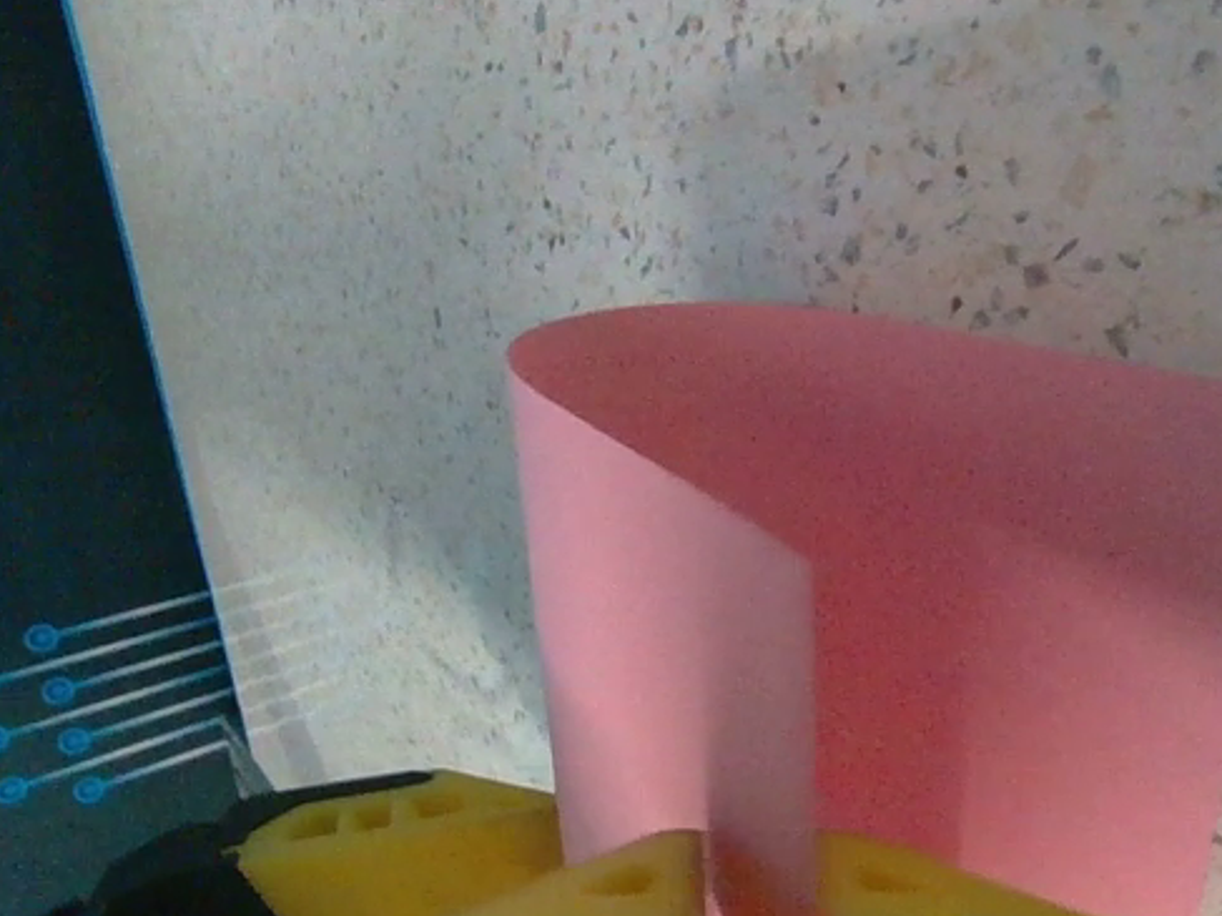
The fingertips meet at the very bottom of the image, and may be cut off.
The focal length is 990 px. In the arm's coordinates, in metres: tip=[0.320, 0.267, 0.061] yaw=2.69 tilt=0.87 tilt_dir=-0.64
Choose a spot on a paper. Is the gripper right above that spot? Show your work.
Paper: pixel (1027, 671)
Going straight down, the gripper lands at: (753, 881)
Error right in the image ≈ 0.008 m
Error up in the image ≈ 0.014 m
Image right, in the arm's axes = (cos(yaw), sin(yaw)) = (cos(2.69), sin(2.69)) = (-0.900, 0.436)
Image up, in the arm's axes = (-sin(yaw), cos(yaw)) = (-0.436, -0.900)
Move = error right × image right + error up × image up = 0.008 × (-0.900, 0.436) + 0.014 × (-0.436, -0.900) = (-0.013, -0.009) m
Target = tip + move = (0.320, 0.267) + (-0.013, -0.009) = (0.307, 0.258) m
Distance to move = √((-0.013)² + (-0.009)²) = 0.016 m
Lined up (within 0.02 m)? 0.016 < 0.02, so yes
